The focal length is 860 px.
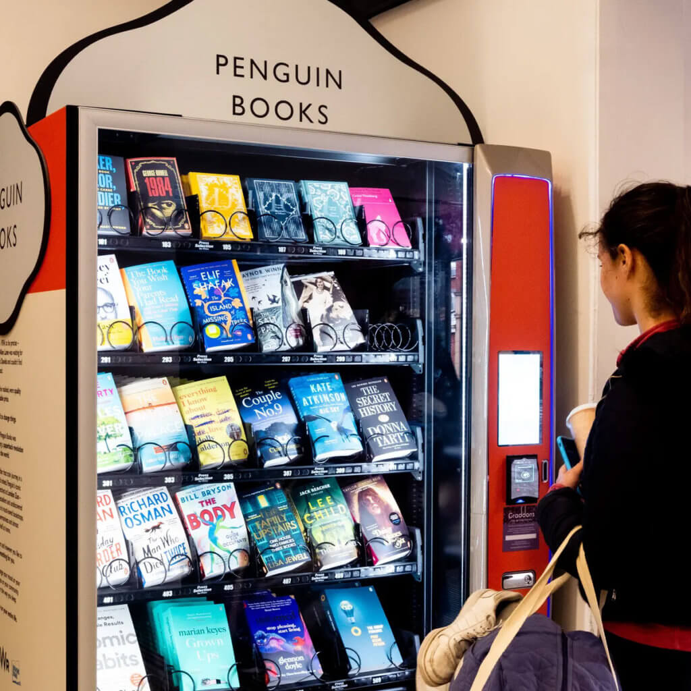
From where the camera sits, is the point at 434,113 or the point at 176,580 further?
the point at 434,113

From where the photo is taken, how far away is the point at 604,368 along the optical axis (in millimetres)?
2641

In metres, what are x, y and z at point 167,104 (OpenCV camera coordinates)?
(-0.49, -0.67, 2.38)

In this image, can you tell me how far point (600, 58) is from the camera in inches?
104

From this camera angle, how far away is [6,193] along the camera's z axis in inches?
96.0

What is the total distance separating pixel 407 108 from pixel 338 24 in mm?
340

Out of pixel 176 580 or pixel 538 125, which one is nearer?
pixel 176 580

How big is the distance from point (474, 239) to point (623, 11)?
0.88m

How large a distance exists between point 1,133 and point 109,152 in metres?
0.32

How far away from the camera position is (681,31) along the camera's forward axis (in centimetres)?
281

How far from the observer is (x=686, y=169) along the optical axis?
9.23 ft

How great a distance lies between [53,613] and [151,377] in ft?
2.29

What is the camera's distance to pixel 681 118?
9.21 feet

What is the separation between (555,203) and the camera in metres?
2.79

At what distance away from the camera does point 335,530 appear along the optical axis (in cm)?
265

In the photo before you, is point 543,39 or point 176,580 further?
point 543,39

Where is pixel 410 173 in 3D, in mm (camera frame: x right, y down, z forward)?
(204, -538, 2684)

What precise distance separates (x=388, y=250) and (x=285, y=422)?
0.61 meters

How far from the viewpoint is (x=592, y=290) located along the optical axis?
104 inches

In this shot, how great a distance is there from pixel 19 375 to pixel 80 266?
1.64ft

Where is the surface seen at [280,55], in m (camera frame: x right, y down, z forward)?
(-0.20, -0.87, 2.58)
